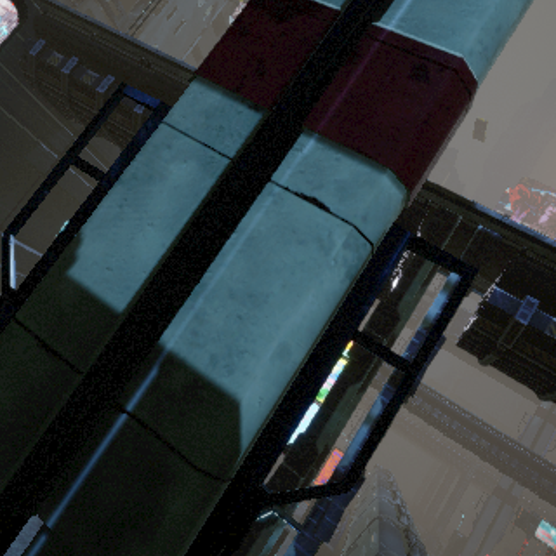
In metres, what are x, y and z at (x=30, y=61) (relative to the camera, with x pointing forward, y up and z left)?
(14.64, 6.07, 6.92)

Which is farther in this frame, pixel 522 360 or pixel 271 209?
pixel 522 360

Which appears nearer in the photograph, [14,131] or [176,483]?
[176,483]

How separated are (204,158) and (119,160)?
0.99 m

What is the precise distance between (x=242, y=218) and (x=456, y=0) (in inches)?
99.5

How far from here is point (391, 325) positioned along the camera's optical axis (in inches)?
441

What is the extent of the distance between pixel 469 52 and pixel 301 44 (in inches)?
53.6

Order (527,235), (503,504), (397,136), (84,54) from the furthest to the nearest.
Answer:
(503,504) > (84,54) > (527,235) > (397,136)

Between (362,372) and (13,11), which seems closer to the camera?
(362,372)

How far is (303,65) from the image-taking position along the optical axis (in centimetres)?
453

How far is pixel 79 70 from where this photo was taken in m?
14.2

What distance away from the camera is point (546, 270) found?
425 inches

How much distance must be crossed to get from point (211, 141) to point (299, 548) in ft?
27.8

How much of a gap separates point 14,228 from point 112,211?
3.87 feet

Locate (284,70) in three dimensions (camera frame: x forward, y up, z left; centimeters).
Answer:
(451, 176, -5)

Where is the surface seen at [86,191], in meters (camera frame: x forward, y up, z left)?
(20.73, 3.37, 7.38)

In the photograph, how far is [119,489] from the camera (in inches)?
154

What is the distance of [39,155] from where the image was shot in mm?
17713

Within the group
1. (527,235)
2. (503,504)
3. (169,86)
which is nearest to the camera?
(527,235)

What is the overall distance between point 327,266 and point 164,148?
172 centimetres

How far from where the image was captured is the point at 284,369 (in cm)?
408

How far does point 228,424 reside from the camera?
12.8 ft

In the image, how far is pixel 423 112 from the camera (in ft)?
13.8
